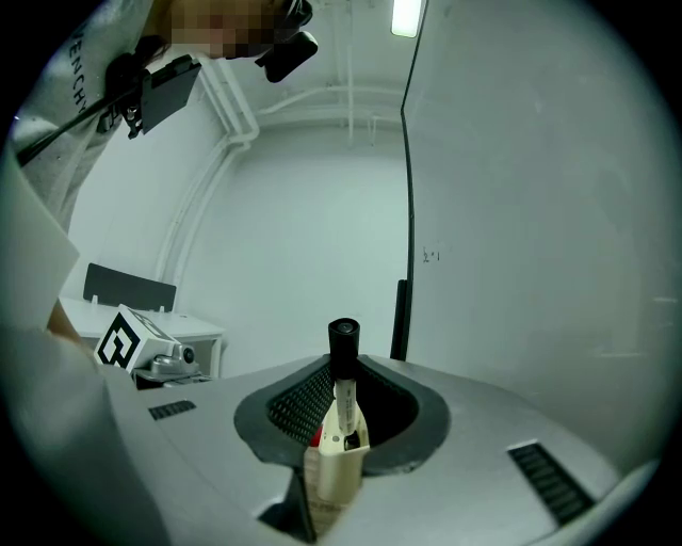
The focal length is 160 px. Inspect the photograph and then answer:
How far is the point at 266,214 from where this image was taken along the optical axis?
5.006ft

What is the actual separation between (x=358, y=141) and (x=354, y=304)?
193.4 centimetres

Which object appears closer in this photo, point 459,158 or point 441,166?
point 459,158

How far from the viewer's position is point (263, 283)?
1.375 meters

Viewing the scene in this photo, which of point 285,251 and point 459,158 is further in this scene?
point 285,251

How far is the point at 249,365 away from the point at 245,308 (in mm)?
526

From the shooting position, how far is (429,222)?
8.20 inches

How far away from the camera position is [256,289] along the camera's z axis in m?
1.367

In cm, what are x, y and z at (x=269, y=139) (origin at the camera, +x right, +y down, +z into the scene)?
(-106.5, -193.3, 183.9)

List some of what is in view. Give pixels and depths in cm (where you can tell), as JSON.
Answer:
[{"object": "whiteboard marker", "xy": [343, 357], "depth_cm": 9.5}, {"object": "cream pen holder", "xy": [334, 475]}]

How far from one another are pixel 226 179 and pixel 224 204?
0.411m

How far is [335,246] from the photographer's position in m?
1.390

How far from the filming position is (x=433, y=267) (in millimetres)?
189

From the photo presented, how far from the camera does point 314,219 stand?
1465mm

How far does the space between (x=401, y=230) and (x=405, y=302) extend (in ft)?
4.177

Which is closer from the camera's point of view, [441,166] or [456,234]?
[456,234]

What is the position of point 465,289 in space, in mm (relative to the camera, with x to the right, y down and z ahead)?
(113, 17, 127)

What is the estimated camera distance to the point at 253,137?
146.9 cm
